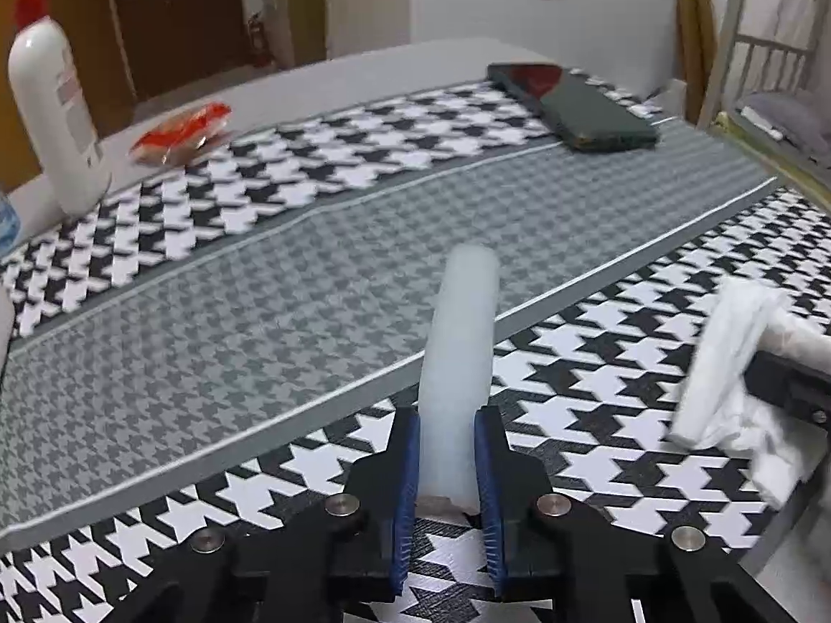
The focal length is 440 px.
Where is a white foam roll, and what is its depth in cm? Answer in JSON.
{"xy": [461, 352], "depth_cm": 14.5}
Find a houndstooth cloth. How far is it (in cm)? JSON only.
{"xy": [313, 302], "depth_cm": 17.6}
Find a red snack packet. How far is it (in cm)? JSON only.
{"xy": [181, 133], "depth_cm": 25.8}
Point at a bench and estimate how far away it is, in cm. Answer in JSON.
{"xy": [586, 209], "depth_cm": 22.2}
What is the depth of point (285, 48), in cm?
244.7
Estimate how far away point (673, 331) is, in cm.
16.5
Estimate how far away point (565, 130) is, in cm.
27.0
